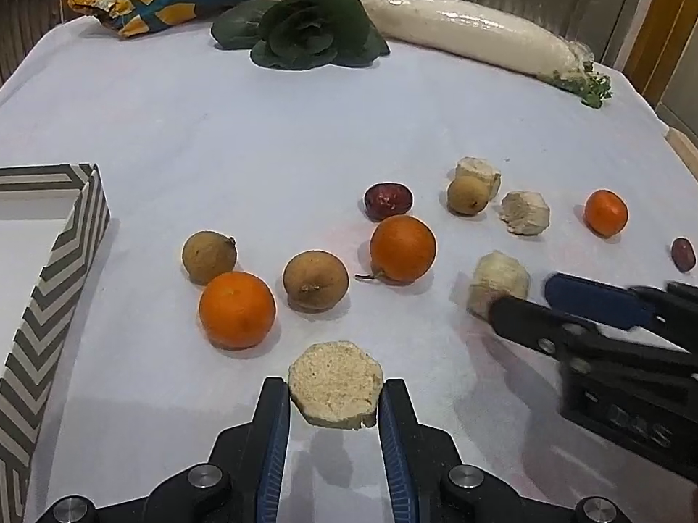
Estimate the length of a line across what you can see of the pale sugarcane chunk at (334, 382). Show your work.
Actual size ≈ 2.6 cm
Edge pixels: (330, 428), (339, 340)
Size in the image = sqrt((339 - 330)^2 + (428 - 340)^2) = 88 px
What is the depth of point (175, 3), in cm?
39.5
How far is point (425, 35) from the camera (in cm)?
44.7
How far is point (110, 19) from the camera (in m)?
0.396
